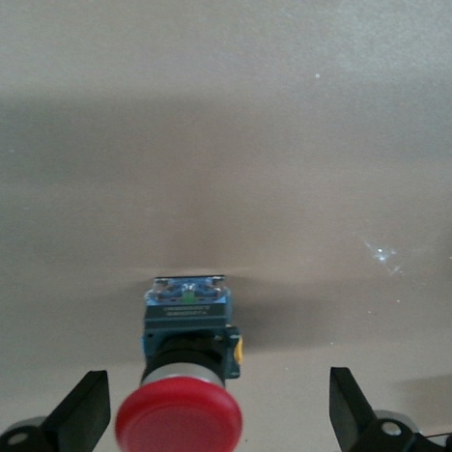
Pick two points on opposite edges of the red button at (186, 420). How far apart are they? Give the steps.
True size ≈ 4.1 cm
Edge pixels: (117, 420), (241, 420)
Size in pixels = 241 - 117 = 124 px
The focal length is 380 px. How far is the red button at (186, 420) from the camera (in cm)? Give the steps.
Distance = focal length × true size / size in pixels = 380 × 4.1 / 124 = 12.6 cm
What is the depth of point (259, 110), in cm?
15.0
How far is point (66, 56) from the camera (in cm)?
13.6
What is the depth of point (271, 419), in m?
0.219
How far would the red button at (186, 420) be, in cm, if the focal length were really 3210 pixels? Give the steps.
Distance = focal length × true size / size in pixels = 3210 × 4.1 / 124 = 106.1 cm
